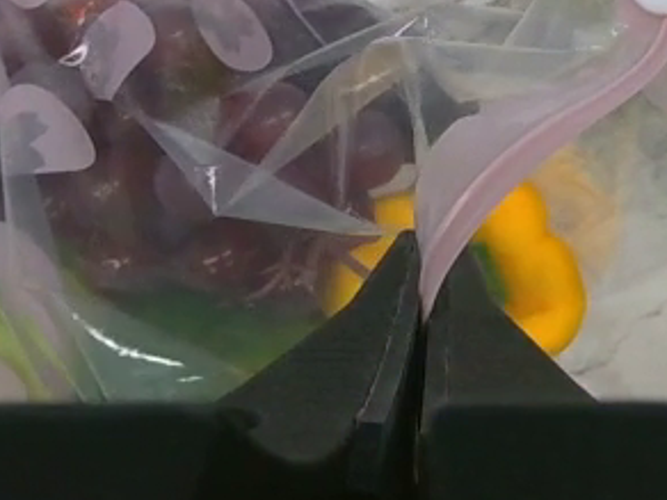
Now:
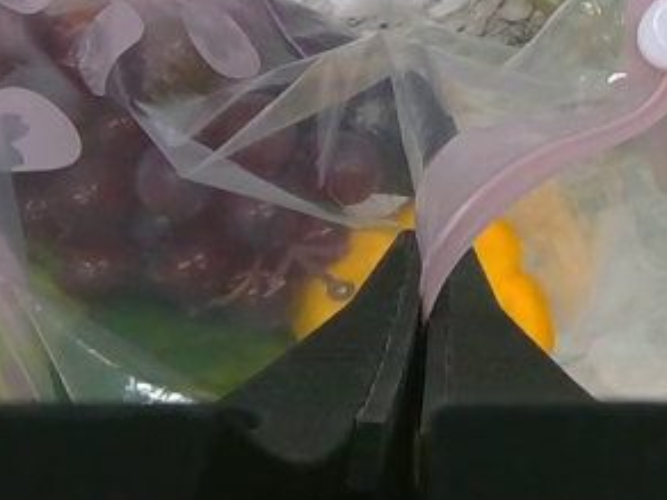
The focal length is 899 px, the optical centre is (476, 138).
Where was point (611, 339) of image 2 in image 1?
[636, 345]
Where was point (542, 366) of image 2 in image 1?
on the gripper
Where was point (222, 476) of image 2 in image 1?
on the gripper
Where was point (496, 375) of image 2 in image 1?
on the gripper
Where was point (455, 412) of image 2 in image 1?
on the gripper
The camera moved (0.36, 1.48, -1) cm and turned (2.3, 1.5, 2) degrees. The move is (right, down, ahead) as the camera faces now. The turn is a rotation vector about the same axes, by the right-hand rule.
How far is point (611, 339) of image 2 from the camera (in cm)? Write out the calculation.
In image 1: (636, 345)
Lens distortion: small
With the camera's turn undone = (636, 345) rotated by (-2.3, -1.5, -2) degrees = (621, 377)
Shift in y = 377 - 339 = 38 px
Pixels from centre = 377 - 138 = 239 px
Depth = (focal length × move down - pixels from centre × move ahead) / shift = (899 × 1.48 - 239 × (-1)) / 38 = (1330.52 - (-239)) / 38 = 1569.52 / 38 = 41.3 cm
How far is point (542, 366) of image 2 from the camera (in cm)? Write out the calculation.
In image 1: it moves with the camera, so can't triangulate
Depth by eye ≈ 8.9 cm
